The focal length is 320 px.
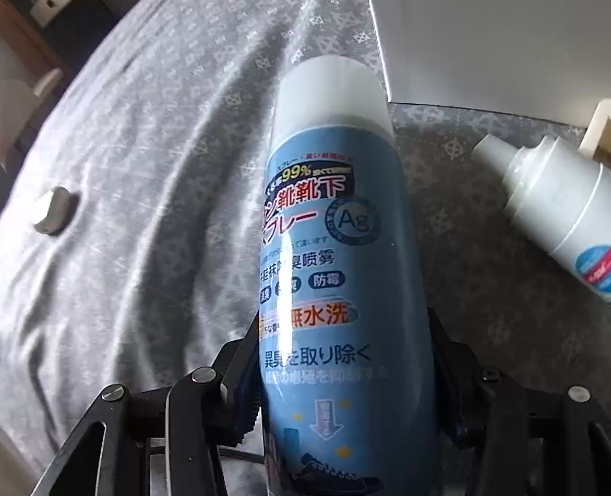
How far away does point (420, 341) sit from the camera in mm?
81

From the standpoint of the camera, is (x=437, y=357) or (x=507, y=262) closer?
(x=437, y=357)

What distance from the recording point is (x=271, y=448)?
0.258 feet

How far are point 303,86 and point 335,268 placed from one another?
0.080 m

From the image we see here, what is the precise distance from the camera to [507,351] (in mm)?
117

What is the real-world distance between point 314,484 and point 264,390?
1.19 inches

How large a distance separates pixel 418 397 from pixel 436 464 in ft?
0.074

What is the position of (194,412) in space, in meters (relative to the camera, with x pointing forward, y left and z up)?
(0.069, 0.028, -0.040)

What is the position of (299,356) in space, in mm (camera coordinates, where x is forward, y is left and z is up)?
(80, 2, -28)

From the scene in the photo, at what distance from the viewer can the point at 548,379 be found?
0.105m

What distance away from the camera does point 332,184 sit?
98 mm

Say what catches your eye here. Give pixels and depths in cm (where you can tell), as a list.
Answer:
- blue spray can (341, 250): 8.8 cm
- white box (503, 15)

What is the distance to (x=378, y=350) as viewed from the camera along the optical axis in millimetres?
77

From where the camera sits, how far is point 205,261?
0.183 meters

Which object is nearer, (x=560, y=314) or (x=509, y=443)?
(x=509, y=443)

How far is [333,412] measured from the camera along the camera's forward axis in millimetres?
72

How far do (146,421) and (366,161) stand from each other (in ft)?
0.344

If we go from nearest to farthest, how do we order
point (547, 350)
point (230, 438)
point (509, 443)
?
point (509, 443) → point (230, 438) → point (547, 350)
